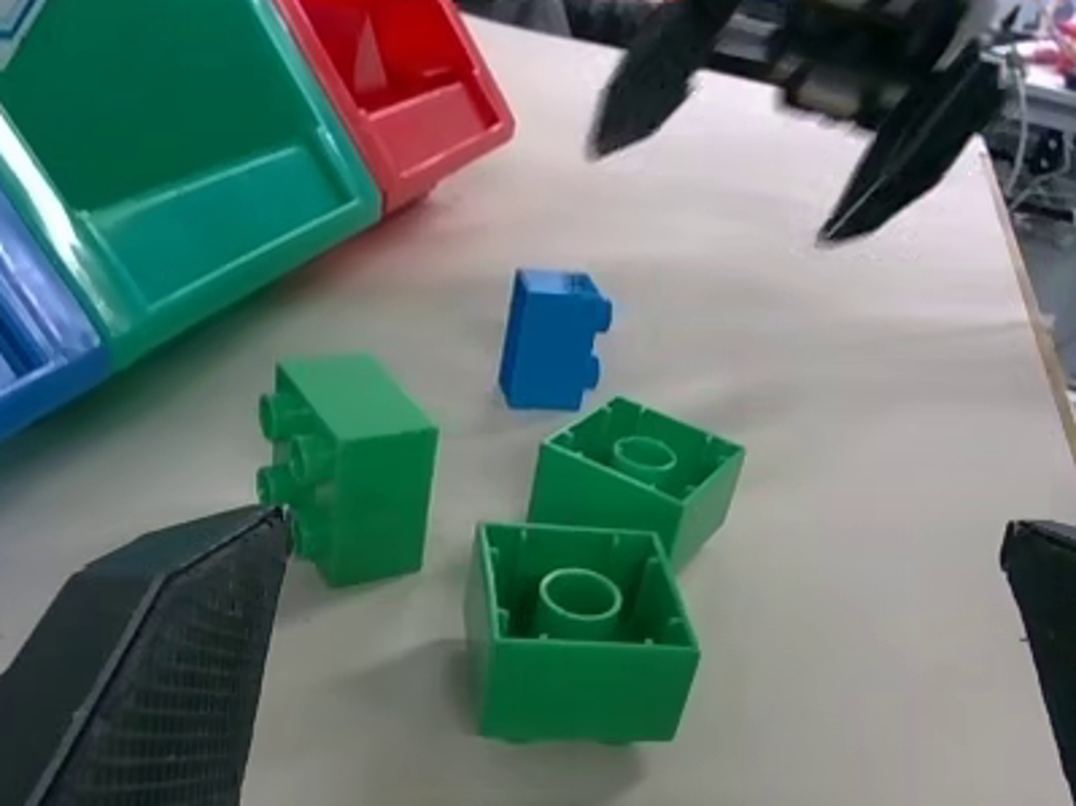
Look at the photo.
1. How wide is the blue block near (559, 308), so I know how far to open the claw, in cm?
My estimate is 2.1 centimetres.
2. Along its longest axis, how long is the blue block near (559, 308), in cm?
3.4 centimetres or so.
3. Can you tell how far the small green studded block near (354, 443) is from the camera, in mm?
It's 180 millimetres away.
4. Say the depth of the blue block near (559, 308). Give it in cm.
Approximately 25.8 centimetres.
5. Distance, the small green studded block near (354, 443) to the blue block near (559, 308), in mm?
roughly 92 millimetres
